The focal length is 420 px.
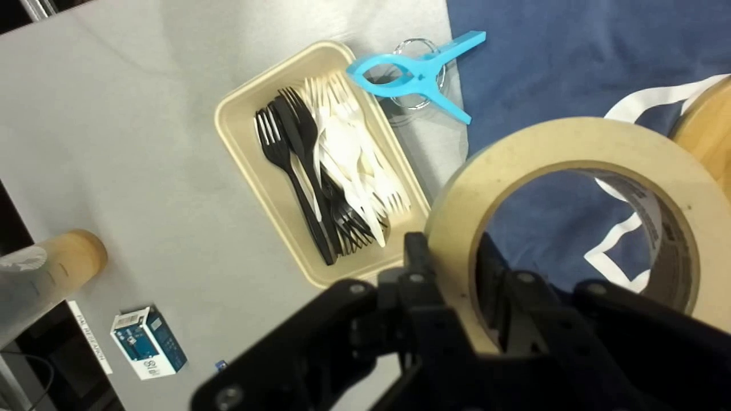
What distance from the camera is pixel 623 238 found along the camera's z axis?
41.8cm

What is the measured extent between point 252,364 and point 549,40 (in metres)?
0.375

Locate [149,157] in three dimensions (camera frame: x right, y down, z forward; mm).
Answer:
(-249, -56, 480)

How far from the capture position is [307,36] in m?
0.400

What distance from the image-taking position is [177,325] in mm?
567

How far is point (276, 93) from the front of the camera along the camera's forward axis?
40.2cm

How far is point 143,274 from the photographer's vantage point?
1.787 feet

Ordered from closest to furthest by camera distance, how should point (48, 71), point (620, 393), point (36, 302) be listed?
1. point (620, 393)
2. point (36, 302)
3. point (48, 71)

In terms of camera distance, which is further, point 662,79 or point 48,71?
point 48,71

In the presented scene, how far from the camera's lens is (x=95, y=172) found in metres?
0.500

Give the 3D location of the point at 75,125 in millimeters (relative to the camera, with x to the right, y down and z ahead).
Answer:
(-334, -93, 481)

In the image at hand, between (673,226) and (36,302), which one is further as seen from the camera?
(36,302)

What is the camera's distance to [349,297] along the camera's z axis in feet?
0.378

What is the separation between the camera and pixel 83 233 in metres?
0.526

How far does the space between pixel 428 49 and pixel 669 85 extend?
21.0 cm

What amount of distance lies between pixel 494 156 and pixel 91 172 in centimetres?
51.6

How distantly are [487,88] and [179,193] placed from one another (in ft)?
1.181
